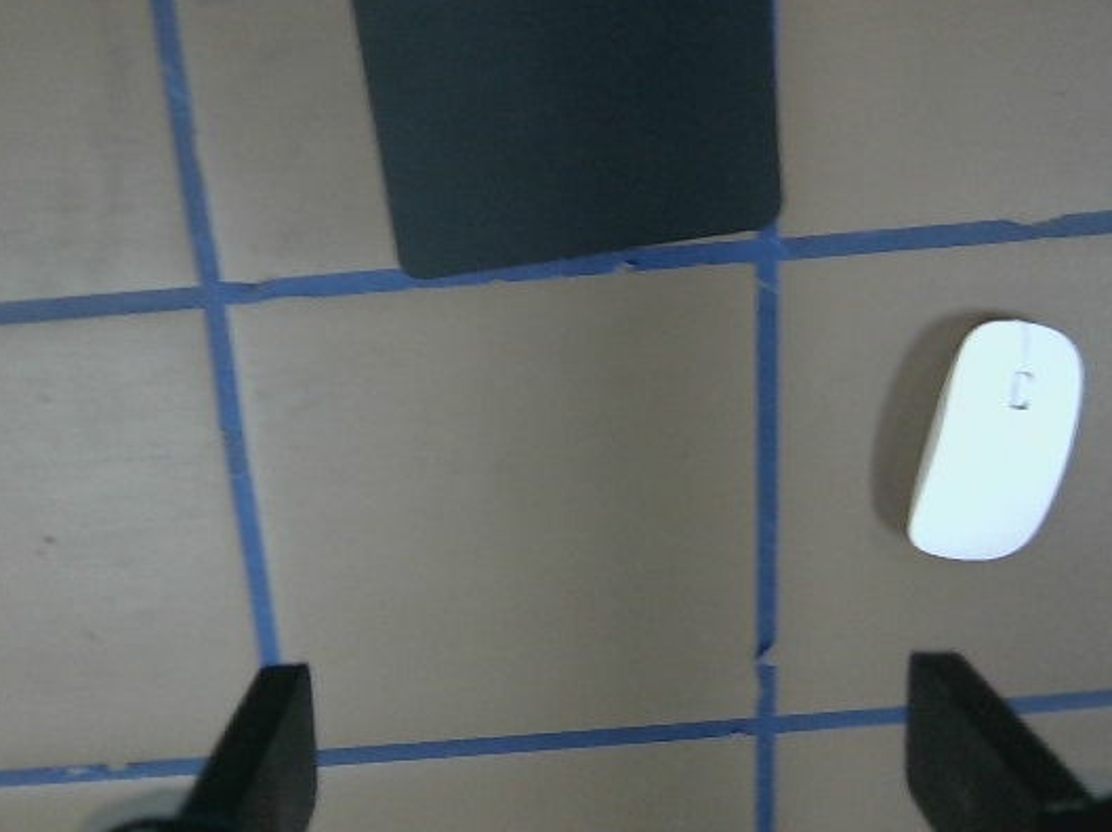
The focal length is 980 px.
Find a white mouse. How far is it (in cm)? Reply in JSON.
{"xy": [997, 442], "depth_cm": 41.6}
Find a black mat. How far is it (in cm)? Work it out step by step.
Position in the image: (547, 32)
Edge pixels: (361, 52), (774, 39)
Size in the image = sqrt((774 - 361)^2 + (52 - 39)^2) = 413 px
Physical size: about 16.5 cm
Distance = focal length * physical size / size in the image = 980 * 16.5 / 413 = 39.2 cm
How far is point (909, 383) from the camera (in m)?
0.432
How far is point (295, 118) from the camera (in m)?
0.399
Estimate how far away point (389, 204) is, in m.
0.408
